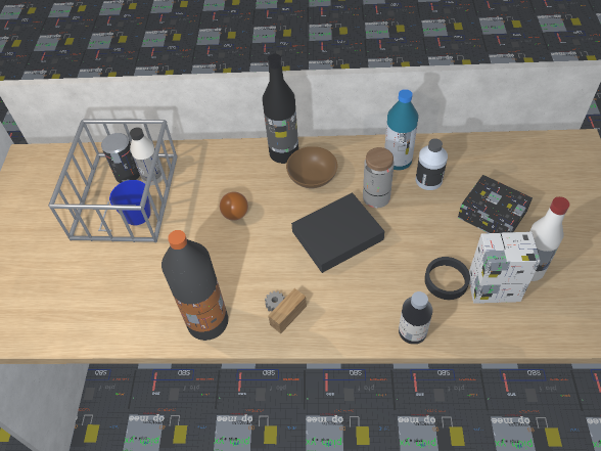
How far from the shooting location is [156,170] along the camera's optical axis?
1482 millimetres

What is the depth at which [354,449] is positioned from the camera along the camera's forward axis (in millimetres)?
1942

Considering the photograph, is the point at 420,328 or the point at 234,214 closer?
the point at 420,328

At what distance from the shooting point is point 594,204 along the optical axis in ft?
4.64

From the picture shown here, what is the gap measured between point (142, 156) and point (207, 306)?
45.3 cm

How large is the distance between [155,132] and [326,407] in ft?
3.38

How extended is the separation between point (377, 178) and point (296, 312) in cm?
33.9

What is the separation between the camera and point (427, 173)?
4.639ft

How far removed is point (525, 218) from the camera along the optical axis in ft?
4.60

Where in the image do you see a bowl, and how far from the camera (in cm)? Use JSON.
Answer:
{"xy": [312, 167], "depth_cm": 151.4}

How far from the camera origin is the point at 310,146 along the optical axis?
150.4cm

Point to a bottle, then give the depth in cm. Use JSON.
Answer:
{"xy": [431, 166], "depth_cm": 139.0}

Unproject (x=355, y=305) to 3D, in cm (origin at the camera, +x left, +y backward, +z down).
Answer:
(-11.4, -129.5, 16.6)

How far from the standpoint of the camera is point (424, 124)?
167.0 cm

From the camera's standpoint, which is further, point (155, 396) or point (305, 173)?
point (155, 396)

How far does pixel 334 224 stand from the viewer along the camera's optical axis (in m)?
1.37

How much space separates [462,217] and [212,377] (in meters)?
1.10

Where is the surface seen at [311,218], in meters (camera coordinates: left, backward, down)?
(-0.024, -1.385, -0.016)

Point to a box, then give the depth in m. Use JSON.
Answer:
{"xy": [494, 207], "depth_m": 1.360}
